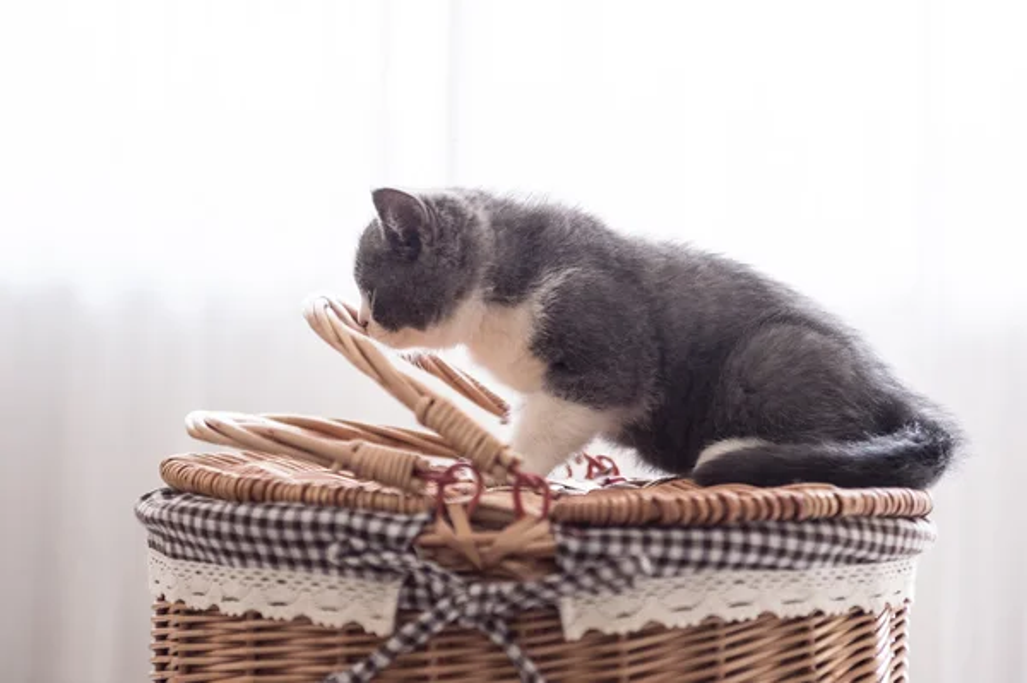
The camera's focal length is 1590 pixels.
**Question:** Need depth of the white lace trim at pixel column 575, row 611 from the camera. I need it in centimeters. Digits only.
**Answer:** 63.9

**Question:** Using depth, how far is the basket rim at pixel column 565, row 507 from the white lace trim at pixel column 575, row 611? I need it in centimeters. Digits only.
**Answer:** 4.2

**Question:** How far back from the lens is the basket rim? I need it in centimeters. Digits only.
**Answer:** 64.0

**Question:** Give me the range from the camera to the gray and white kitten at pixel column 642, row 348. I need it in centimeters. Digits only.
**Answer:** 83.9

